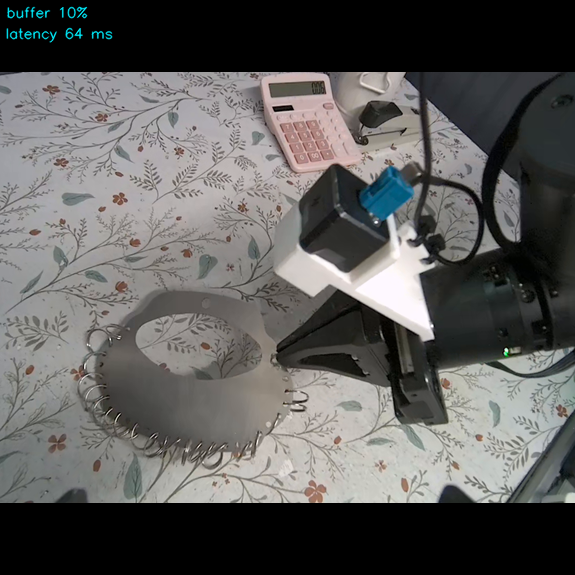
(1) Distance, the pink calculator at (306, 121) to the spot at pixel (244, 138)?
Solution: It comes to 95 mm.
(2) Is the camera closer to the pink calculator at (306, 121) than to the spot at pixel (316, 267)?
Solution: No.
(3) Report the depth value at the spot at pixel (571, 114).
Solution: Close to 139 mm.
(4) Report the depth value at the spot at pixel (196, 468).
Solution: Estimated at 280 mm.
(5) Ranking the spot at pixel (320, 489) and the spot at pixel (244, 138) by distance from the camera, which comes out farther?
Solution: The spot at pixel (244, 138) sits farther back.
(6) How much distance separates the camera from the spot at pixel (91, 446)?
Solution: About 265 mm.
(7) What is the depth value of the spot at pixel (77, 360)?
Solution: 294 mm or so.
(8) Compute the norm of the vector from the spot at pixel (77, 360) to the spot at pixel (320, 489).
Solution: 237 mm or so.
